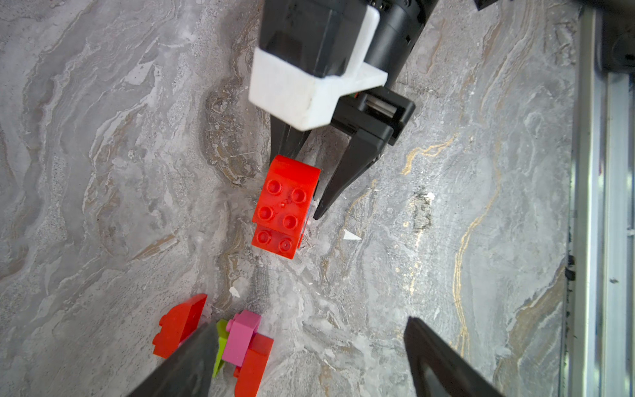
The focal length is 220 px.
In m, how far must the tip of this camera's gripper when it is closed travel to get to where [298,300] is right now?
0.14

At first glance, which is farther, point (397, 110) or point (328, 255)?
point (328, 255)

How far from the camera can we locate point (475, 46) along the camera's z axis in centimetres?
25.2

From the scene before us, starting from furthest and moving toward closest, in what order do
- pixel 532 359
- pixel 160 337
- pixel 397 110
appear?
pixel 532 359 > pixel 160 337 > pixel 397 110

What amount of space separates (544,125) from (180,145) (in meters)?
0.40

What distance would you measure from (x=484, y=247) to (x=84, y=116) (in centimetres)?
45.6

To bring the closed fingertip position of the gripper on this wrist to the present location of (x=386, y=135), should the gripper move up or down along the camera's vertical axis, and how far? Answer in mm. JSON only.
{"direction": "up", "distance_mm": 94}

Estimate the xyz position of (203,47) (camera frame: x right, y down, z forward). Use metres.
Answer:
(-0.124, -0.169, 0.257)

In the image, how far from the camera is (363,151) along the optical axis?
0.511 feet

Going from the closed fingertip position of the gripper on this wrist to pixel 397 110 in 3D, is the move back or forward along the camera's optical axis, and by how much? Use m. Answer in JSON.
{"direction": "forward", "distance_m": 0.058}

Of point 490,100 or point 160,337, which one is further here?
point 490,100

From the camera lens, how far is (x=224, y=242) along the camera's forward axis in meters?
0.23

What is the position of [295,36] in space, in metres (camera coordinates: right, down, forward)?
(-0.006, -0.056, 0.080)

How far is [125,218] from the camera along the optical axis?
0.783 ft

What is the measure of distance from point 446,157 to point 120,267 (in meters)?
0.36

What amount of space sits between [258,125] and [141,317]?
0.22 metres

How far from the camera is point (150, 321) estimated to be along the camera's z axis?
0.23 m

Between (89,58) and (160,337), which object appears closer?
(160,337)

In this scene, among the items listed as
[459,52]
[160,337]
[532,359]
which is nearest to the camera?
[160,337]

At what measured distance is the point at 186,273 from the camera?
23.2cm

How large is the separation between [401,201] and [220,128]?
21.1cm

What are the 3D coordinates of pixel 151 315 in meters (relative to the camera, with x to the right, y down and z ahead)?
(-0.165, 0.107, 0.228)

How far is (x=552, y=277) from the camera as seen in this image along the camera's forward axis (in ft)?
0.74

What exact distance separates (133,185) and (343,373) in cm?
28.6

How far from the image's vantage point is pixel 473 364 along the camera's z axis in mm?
218

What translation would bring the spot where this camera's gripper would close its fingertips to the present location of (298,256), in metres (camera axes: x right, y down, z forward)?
(-0.013, 0.001, 0.136)

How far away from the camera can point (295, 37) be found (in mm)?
80
